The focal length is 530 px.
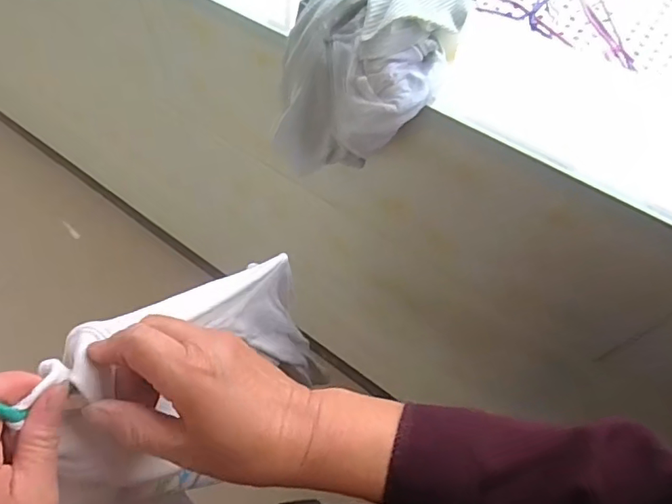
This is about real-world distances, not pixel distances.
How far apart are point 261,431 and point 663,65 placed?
2.193 ft

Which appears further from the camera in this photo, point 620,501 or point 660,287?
point 660,287

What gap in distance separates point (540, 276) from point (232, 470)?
14.59 inches

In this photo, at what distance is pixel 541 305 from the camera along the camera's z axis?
57.0 cm

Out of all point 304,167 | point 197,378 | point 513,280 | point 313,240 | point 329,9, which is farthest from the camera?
point 313,240

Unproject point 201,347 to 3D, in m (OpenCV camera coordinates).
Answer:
(-0.070, 0.049, 0.270)

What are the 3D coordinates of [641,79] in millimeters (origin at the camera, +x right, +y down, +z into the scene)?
(365, -209, 657)

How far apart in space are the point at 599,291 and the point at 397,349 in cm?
43.1

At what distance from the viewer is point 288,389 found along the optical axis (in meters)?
0.29

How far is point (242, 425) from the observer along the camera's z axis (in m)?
0.27

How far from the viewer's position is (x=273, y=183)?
2.306 ft

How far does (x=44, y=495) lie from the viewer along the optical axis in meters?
0.25

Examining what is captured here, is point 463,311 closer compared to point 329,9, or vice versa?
point 329,9

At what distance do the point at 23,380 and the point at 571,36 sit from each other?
72.0cm

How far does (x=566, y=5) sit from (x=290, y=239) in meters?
0.50

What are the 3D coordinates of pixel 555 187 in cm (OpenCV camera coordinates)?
(16.7, -5.1, 41.8)

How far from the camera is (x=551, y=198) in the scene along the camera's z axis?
0.43 meters

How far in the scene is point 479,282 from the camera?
60.6cm

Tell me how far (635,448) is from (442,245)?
0.32 metres

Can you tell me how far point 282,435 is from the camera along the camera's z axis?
271 millimetres

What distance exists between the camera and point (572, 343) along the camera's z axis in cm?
59.8

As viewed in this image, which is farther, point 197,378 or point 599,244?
point 599,244

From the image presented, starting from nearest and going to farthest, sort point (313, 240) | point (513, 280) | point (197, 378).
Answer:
point (197, 378)
point (513, 280)
point (313, 240)
